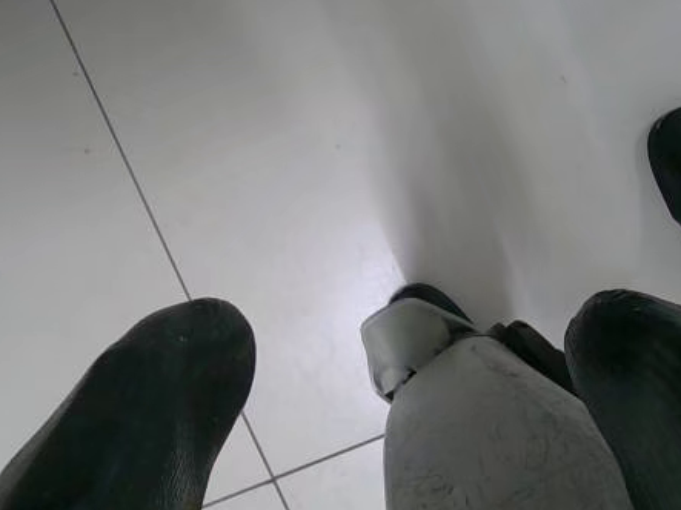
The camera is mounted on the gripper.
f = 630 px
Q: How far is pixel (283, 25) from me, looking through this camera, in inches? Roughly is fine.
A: 24 in
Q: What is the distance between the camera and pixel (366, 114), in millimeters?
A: 608 mm
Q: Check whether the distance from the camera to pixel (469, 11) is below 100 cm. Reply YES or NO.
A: YES
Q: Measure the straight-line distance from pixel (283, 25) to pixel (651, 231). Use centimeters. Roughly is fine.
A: 40 cm
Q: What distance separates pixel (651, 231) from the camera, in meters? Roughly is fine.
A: 0.58 m
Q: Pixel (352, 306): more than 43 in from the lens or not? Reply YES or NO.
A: NO
